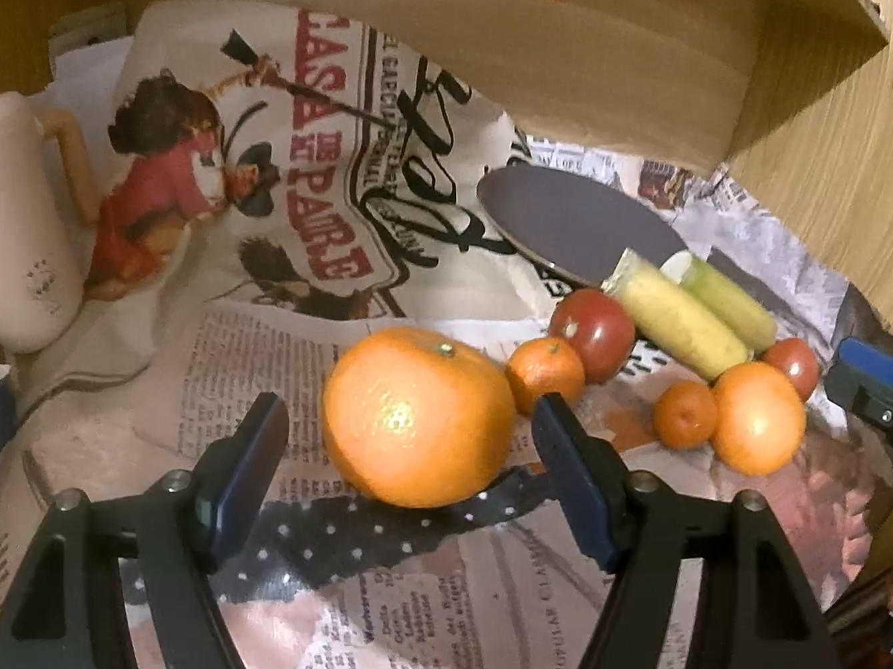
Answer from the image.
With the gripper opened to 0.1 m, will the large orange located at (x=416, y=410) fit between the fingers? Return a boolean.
True
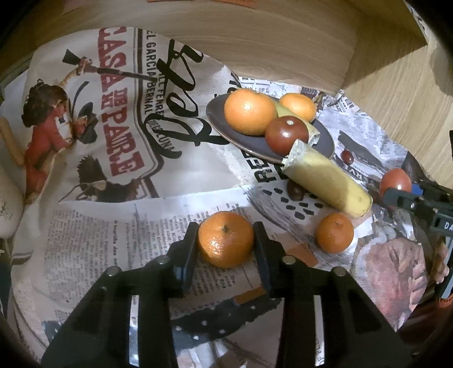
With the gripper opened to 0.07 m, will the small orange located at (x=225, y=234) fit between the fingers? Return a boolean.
True
